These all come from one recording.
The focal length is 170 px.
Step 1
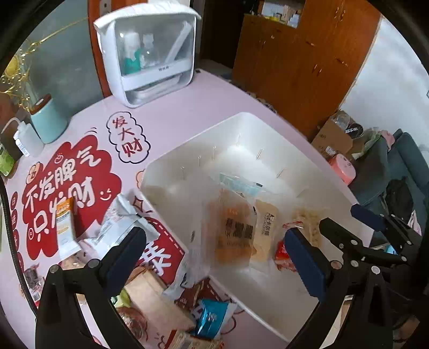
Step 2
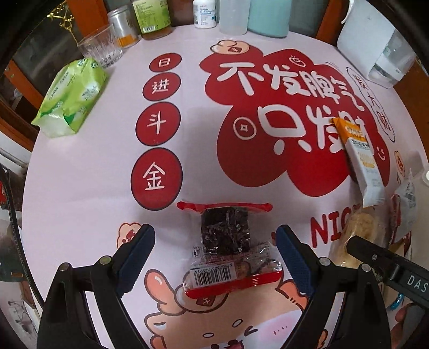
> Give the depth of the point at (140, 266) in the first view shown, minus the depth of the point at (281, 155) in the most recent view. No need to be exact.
5 cm.
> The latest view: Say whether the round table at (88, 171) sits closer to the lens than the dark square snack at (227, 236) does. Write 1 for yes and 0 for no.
0
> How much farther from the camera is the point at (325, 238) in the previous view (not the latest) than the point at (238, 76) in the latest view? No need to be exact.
7 cm.
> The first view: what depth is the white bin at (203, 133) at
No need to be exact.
Approximately 25 cm.
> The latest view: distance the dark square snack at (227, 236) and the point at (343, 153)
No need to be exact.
Approximately 18 cm.
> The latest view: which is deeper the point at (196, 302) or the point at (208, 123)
The point at (208, 123).
